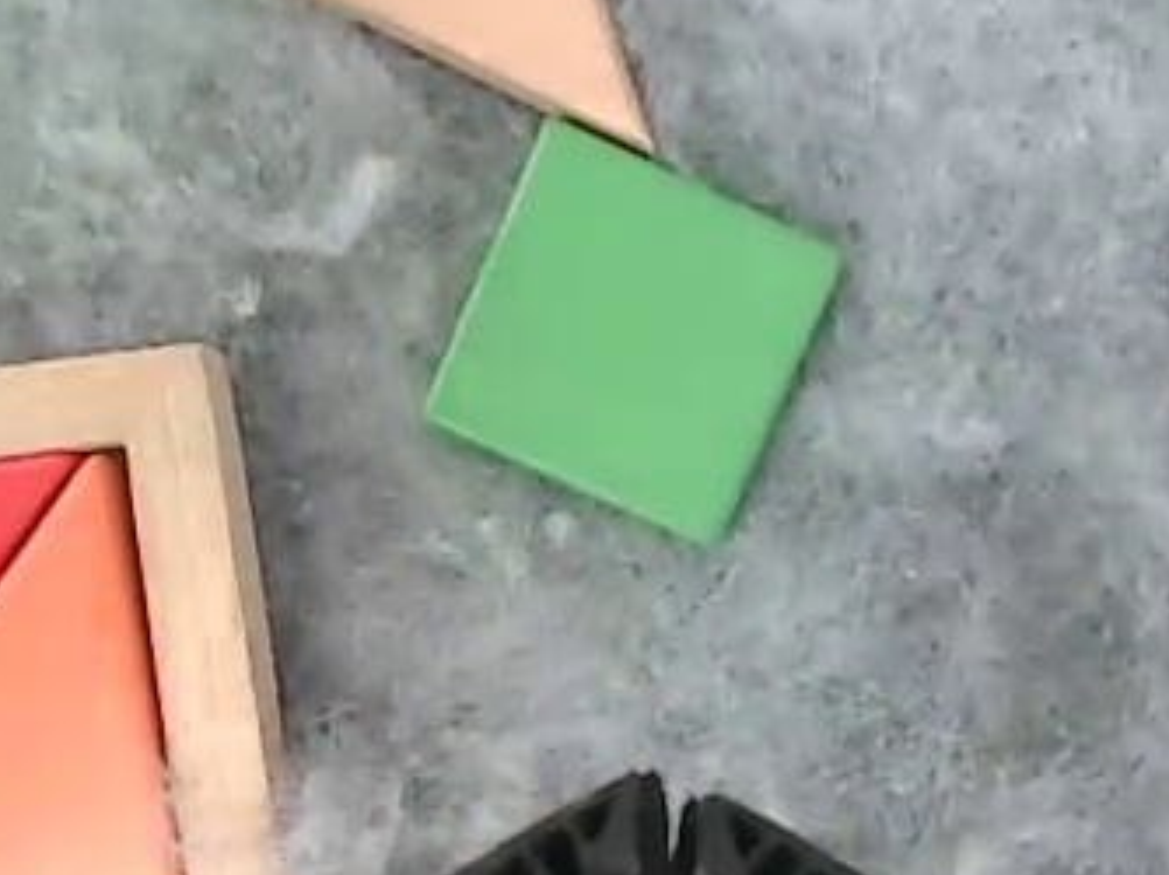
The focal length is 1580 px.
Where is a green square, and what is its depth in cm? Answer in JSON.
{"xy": [642, 316], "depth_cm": 17.3}
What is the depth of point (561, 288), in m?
0.173
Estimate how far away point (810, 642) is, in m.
0.182
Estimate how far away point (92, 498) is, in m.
0.172
